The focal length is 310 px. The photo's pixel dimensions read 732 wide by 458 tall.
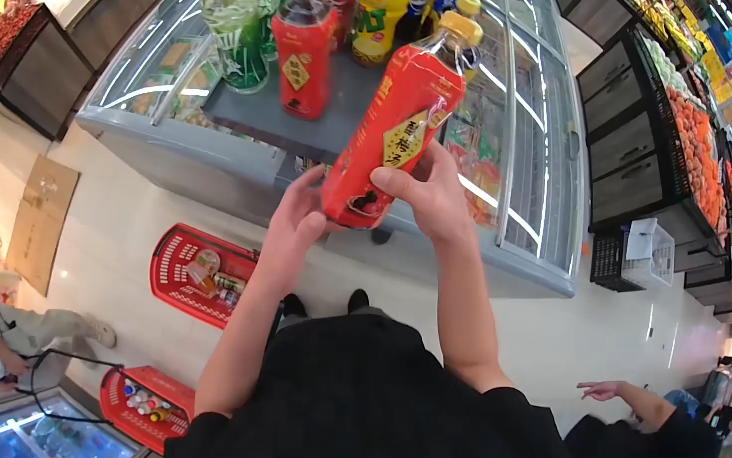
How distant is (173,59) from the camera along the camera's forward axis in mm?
858

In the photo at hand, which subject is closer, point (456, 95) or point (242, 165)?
point (456, 95)

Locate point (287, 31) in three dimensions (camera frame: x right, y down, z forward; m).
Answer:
(-0.072, -0.192, 0.246)

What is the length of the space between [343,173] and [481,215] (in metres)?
1.107

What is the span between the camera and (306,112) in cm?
37.6

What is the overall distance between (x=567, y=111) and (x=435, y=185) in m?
1.171

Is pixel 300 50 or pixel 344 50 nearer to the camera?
pixel 300 50

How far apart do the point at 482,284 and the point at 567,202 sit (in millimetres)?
842

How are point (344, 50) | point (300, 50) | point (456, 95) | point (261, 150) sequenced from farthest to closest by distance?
point (261, 150)
point (344, 50)
point (300, 50)
point (456, 95)

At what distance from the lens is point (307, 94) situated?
13.63 inches

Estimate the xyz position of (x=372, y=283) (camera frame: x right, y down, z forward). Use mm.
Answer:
(34, 257, 1441)

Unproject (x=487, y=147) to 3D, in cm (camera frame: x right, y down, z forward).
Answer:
(64.9, -41.8, 148.8)

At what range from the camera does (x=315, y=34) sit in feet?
0.832

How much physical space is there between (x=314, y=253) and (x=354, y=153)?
1193 mm

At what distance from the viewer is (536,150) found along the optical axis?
1196 mm

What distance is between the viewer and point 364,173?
263 mm

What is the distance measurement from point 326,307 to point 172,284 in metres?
0.697

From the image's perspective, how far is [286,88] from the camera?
35.4cm

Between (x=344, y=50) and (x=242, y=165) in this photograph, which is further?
(x=242, y=165)

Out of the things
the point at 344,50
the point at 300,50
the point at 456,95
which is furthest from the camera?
the point at 344,50

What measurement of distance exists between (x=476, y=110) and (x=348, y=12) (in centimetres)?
137.2

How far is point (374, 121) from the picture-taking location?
9.87 inches

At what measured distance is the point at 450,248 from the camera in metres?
0.311
